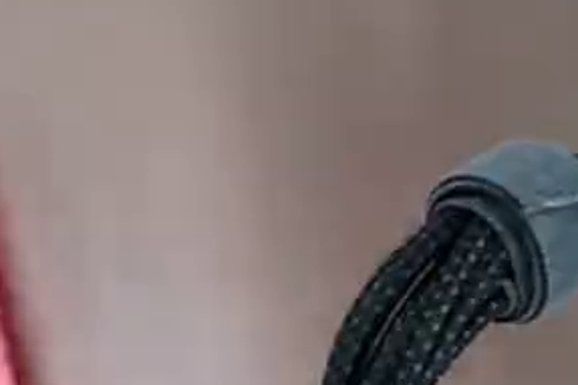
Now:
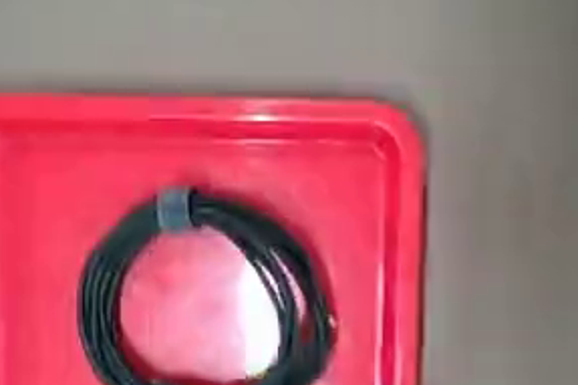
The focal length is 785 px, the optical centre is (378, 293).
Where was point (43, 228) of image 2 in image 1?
out of view
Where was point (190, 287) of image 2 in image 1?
out of view
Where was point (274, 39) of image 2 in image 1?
out of view
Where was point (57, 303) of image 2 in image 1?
out of view
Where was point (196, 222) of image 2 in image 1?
out of view
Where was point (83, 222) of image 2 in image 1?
out of view
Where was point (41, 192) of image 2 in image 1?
out of view
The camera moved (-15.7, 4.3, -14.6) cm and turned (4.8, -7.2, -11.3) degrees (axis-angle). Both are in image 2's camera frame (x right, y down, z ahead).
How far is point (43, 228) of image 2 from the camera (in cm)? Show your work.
Match in image 1: out of view, so can't triangulate
Estimated depth ~ 56.2 cm
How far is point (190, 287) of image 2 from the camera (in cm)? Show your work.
Match in image 1: out of view, so can't triangulate
Estimated depth ~ 56.3 cm
